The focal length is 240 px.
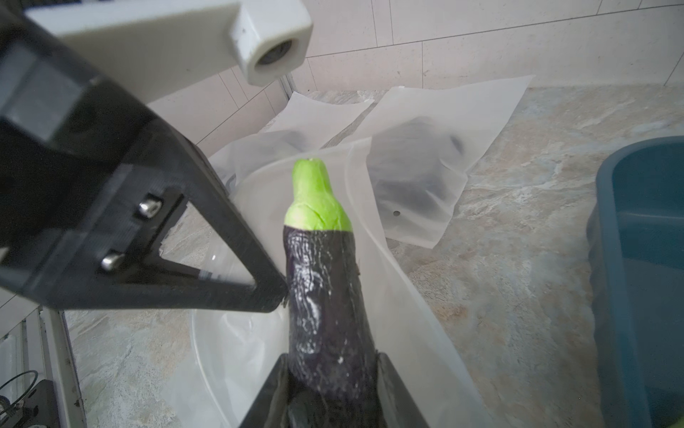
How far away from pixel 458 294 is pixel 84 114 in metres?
0.273

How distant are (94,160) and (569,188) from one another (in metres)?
0.387

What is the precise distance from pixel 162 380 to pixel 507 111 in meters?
0.564

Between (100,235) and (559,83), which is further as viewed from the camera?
(559,83)

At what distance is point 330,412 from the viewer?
0.070 m

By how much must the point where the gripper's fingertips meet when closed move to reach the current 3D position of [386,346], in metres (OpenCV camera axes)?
(0.051, 0.052, 0.128)

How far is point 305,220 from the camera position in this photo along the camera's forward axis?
0.287 feet

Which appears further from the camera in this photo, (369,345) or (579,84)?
(579,84)

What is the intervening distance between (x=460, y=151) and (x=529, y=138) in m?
0.085

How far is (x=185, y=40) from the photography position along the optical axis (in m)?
0.095

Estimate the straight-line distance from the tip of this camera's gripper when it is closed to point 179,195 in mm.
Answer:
89

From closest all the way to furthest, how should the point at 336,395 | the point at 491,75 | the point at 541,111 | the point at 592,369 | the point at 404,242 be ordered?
the point at 336,395 → the point at 592,369 → the point at 404,242 → the point at 541,111 → the point at 491,75

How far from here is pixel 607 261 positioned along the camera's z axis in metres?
0.155

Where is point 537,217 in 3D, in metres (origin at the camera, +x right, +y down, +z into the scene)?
(0.221, -0.009, 0.256)

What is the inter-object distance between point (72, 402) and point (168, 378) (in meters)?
0.152

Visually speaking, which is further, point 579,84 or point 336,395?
point 579,84

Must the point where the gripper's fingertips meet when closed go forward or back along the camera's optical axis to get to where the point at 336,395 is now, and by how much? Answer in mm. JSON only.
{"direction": "back", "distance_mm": 24}

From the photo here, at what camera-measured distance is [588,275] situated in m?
0.212

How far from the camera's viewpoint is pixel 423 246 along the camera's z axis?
27.9cm

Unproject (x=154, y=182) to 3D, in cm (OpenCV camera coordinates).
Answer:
(-6.5, -1.5, 8.8)

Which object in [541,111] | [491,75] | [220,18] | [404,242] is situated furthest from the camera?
[491,75]

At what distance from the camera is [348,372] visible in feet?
0.238

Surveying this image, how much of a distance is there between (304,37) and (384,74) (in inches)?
20.22

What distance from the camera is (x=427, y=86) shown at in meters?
0.500

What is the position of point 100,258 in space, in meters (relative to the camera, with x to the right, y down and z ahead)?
(-0.084, 0.011, 0.087)

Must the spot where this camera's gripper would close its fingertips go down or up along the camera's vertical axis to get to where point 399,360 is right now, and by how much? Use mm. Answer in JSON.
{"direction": "down", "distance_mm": 60}

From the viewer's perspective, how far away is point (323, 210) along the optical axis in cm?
8.9
